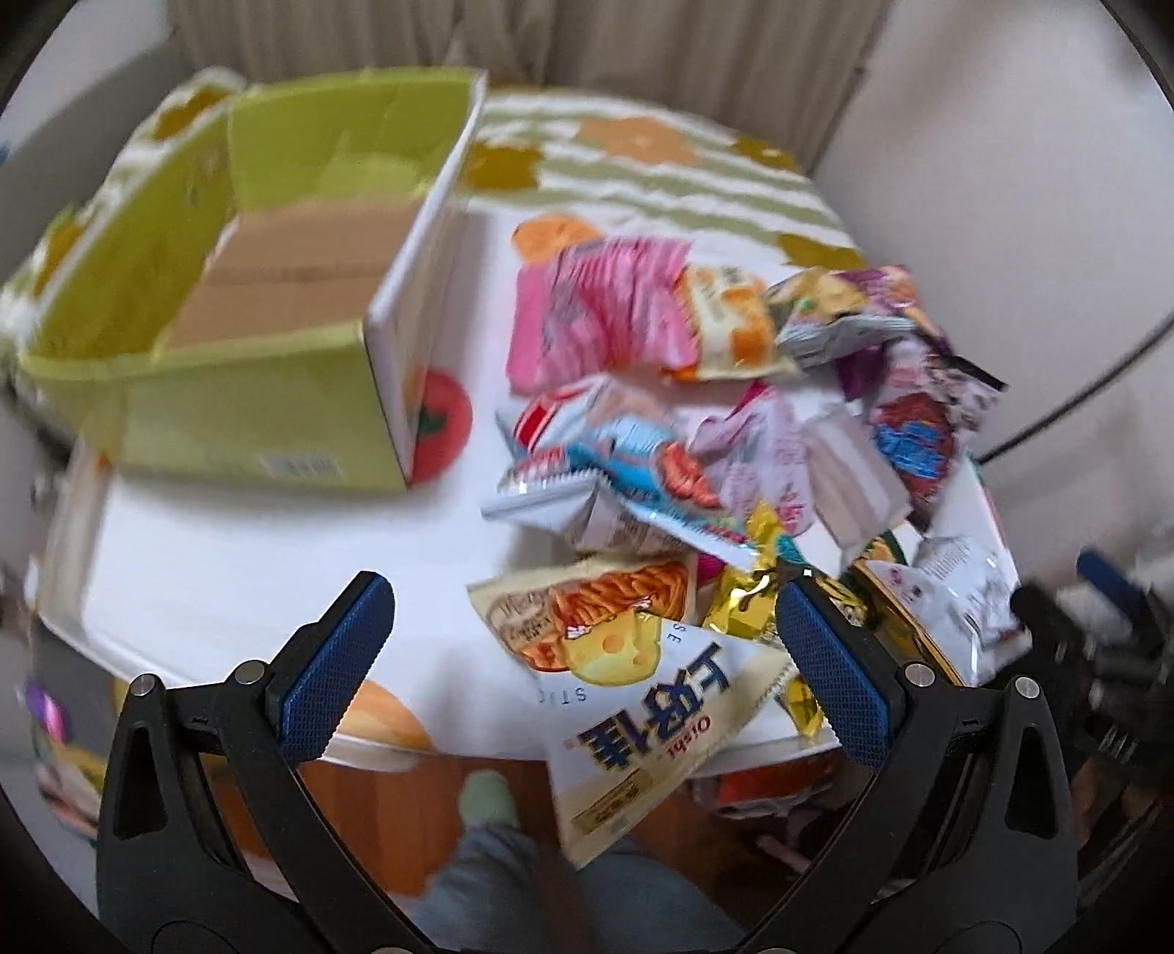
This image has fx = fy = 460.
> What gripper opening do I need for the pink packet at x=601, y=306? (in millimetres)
About 99 millimetres.
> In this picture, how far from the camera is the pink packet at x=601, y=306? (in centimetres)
About 24.8 centimetres.
